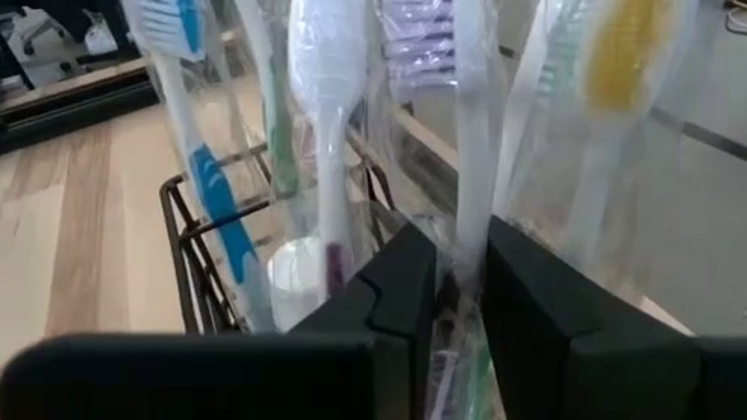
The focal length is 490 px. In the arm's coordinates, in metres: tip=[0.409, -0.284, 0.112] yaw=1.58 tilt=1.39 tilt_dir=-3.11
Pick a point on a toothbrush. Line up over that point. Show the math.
Toothbrush: at (161, 5)
Where the gripper would land: (457, 233)
Offset right in the image ≈ -0.063 m
Offset up in the image ≈ 0.032 m
Image right, in the arm's axes = (cos(yaw), sin(yaw)) = (cos(1.58), sin(1.58)) = (-0.009, 1.000)
Image up, in the arm's axes = (-sin(yaw), cos(yaw)) = (-1.000, -0.009)
Move = offset right × image right + offset up × image up = -0.063 × (-0.009, 1.000) + 0.032 × (-1.000, -0.009) = (-0.031, -0.063) m
Goal = tip + move = (0.409, -0.284) + (-0.031, -0.063) = (0.378, -0.347) m
Distance to move = √((-0.031)² + (-0.063)²) = 0.070 m
Lined up before the move (within 0.02 m)? 0.070 ≥ 0.02, so no
